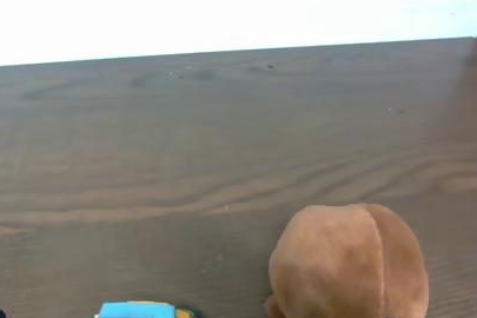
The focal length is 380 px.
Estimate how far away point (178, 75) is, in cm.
52.0
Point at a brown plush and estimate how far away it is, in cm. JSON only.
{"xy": [352, 295], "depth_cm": 18.1}
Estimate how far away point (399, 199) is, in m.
0.338
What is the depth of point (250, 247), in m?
0.300
